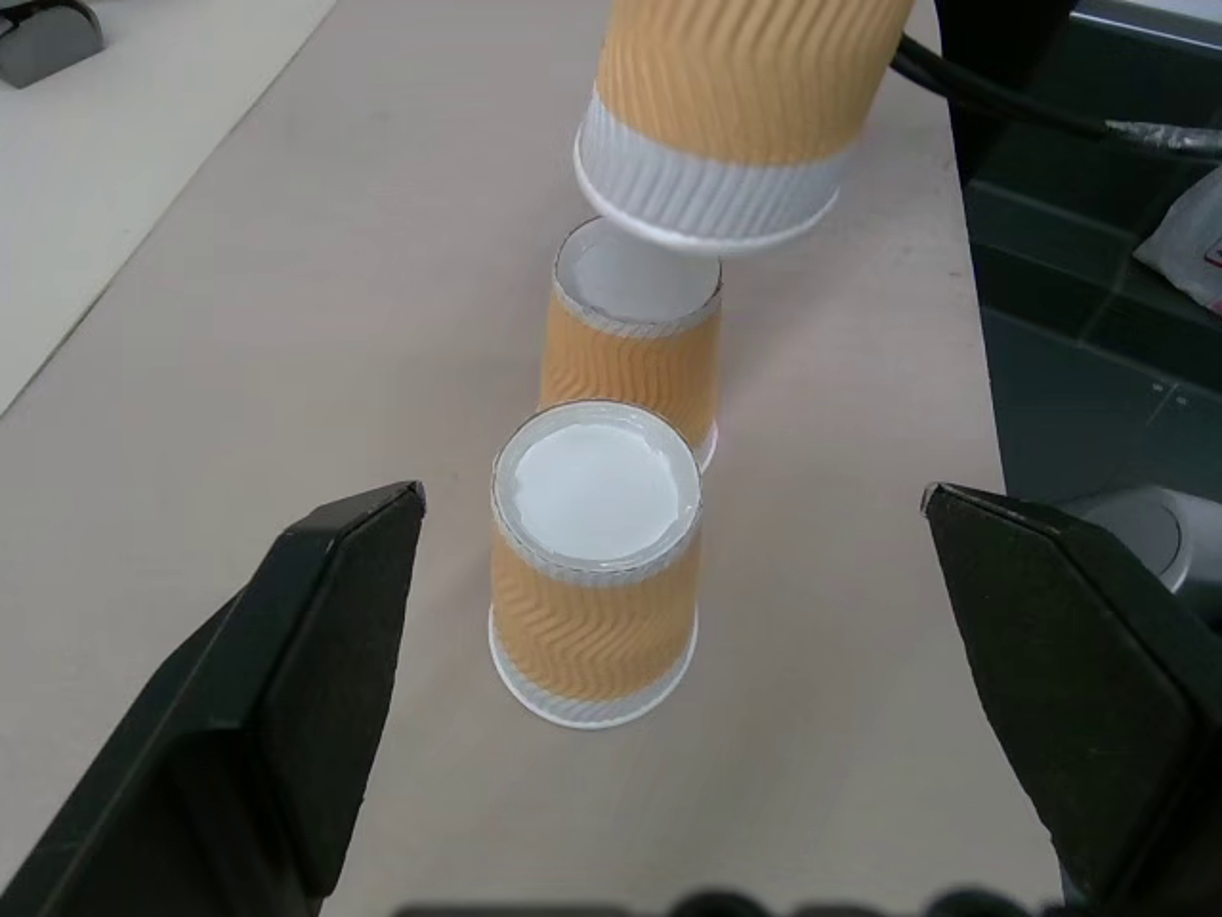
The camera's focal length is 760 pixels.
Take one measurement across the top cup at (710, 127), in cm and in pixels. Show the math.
True span ≈ 6.3 cm
Edge pixels: (581, 127), (860, 127)
Span in the image = 860 − 581 = 279 px
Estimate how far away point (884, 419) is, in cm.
31.1
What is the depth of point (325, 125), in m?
0.41
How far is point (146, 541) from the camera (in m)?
0.27
